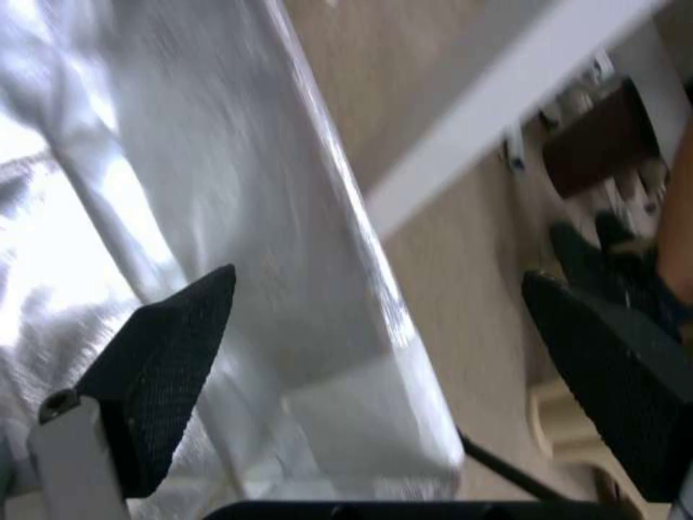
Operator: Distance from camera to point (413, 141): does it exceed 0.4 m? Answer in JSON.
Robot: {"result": false}
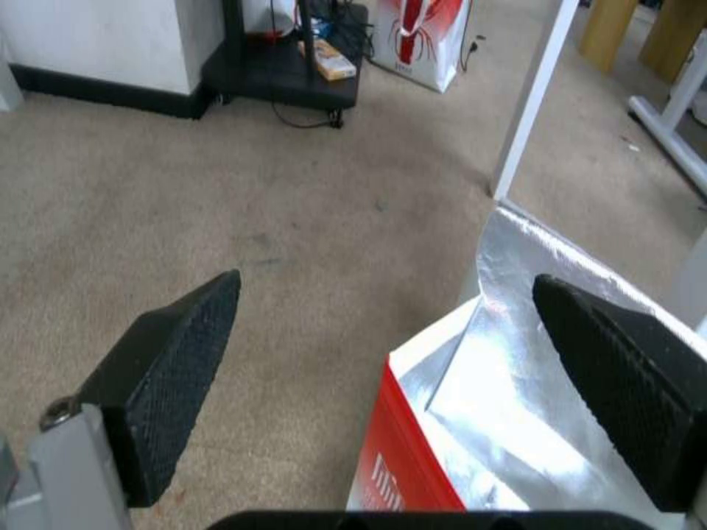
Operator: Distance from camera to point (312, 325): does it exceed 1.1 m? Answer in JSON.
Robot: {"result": false}
